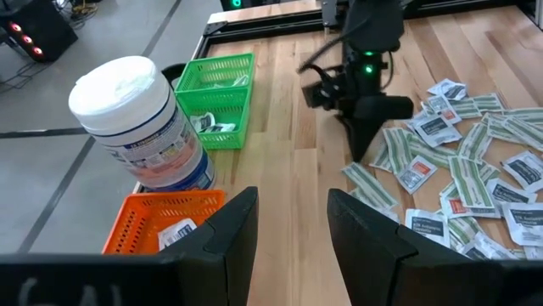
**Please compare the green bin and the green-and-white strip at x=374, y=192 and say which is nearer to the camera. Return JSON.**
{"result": "green-and-white strip"}

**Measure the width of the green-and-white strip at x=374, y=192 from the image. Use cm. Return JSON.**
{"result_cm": 3}

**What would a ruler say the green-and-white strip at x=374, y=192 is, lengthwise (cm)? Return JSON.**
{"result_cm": 9}

